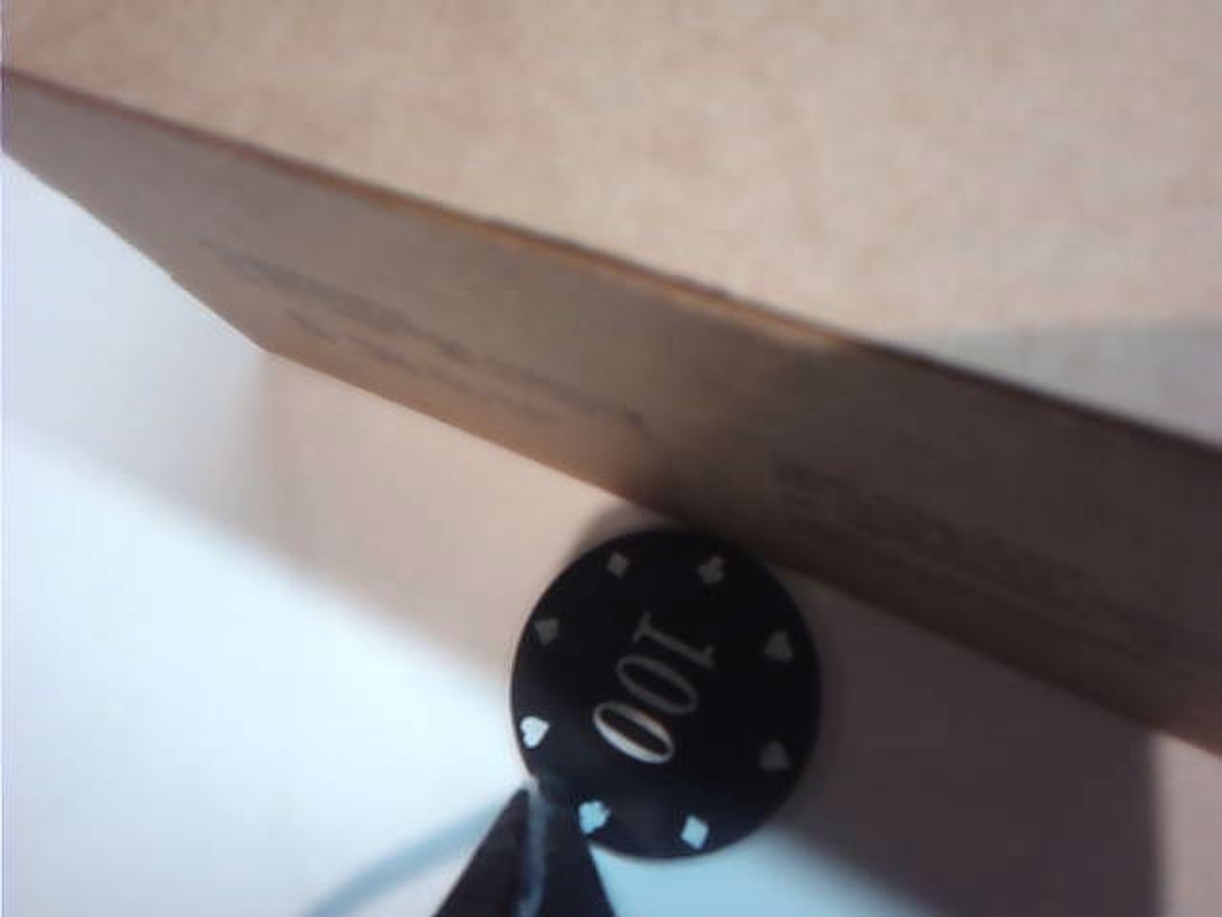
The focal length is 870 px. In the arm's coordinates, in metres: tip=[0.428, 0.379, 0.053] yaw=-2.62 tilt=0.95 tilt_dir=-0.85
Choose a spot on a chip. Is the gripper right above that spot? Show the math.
Chip: pixel (667, 692)
Where the gripper would land: (560, 794)
Error right in the picture ≈ 0.014 m
Error up in the picture ≈ 0.012 m
Picture right, in the arm's axes = (cos(yaw), sin(yaw)) = (cos(-2.62), sin(-2.62)) = (-0.867, -0.498)
Picture up, in the arm's axes = (-sin(yaw), cos(yaw)) = (0.498, -0.867)
Move = error right × picture right + error up × picture up = 0.014 × (-0.867, -0.498) + 0.012 × (0.498, -0.867) = (-0.006, -0.017) m
Target = tip + move = (0.428, 0.379) + (-0.006, -0.017) = (0.422, 0.362) m
Length of the move = √((-0.006)² + (-0.017)²) = 0.018 m
Lined up (within 0.02 m)? 0.018 < 0.02, so yes
